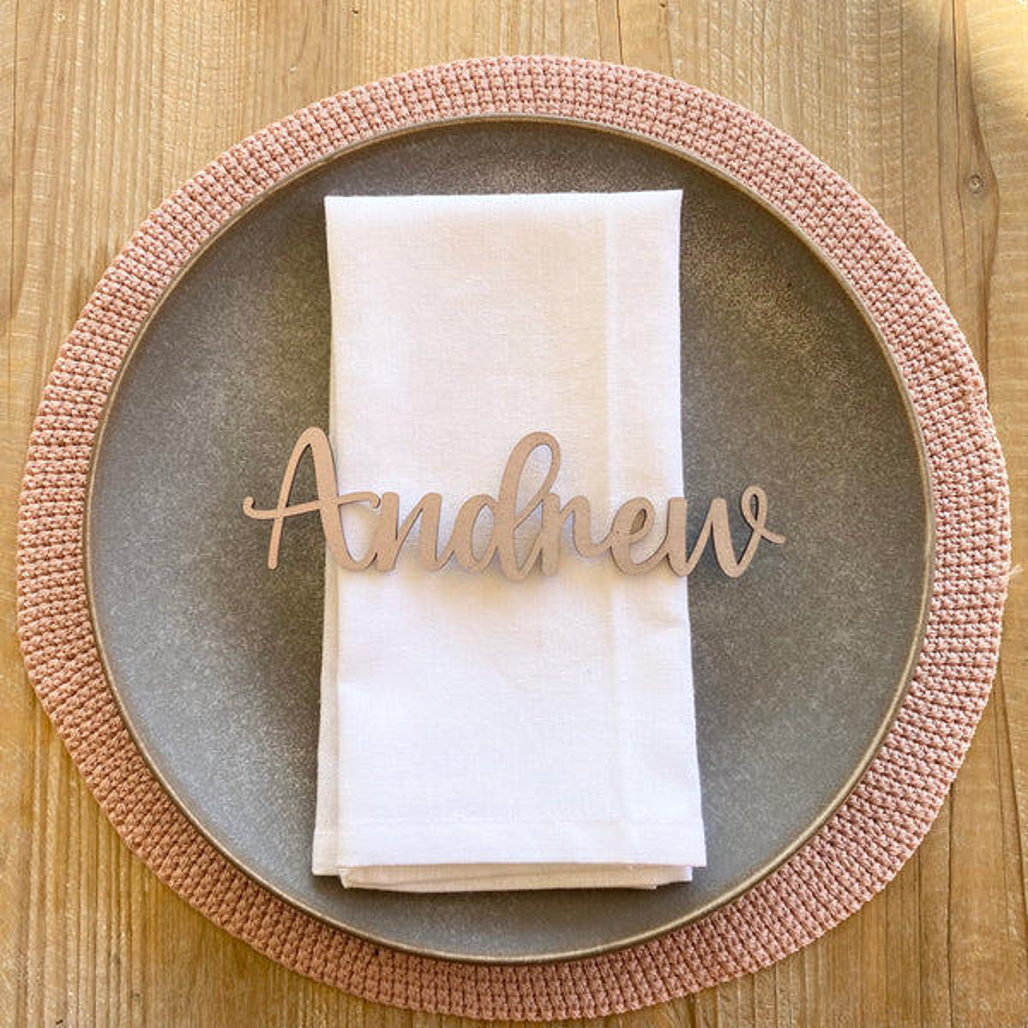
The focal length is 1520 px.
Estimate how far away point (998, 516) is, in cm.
51.9
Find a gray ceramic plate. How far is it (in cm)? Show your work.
Pixel: (739, 427)
Opposite edges: (88, 537), (931, 530)
Size in pixels = √((931 − 88)² + (537 − 530)²) = 843 px
Physical size ≈ 27.8 cm
Depth = focal length × physical size / size in pixels = 1520 × 27.8 / 843 = 50.1 cm
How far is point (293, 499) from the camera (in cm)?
50.7
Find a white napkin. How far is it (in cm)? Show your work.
Pixel: (489, 650)
Opposite edges: (504, 197), (509, 886)
Size in pixels = √((509 − 504)² + (886 − 197)²) = 689 px
Physical size ≈ 21.9 cm
Depth = focal length × physical size / size in pixels = 1520 × 21.9 / 689 = 48.3 cm
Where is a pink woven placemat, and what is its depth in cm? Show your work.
Pixel: (936, 675)
Opposite edges: (24, 497), (998, 600)
Size in pixels = √((998 − 24)² + (600 − 497)²) = 979 px
Physical size ≈ 33.4 cm
Depth = focal length × physical size / size in pixels = 1520 × 33.4 / 979 = 51.9 cm
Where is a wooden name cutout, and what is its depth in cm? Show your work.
Pixel: (511, 519)
Opposite edges: (244, 504), (783, 540)
Size in pixels = √((783 − 244)² + (540 − 504)²) = 540 px
Physical size ≈ 17.1 cm
Depth = focal length × physical size / size in pixels = 1520 × 17.1 / 540 = 48.1 cm
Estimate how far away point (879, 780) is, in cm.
51.3
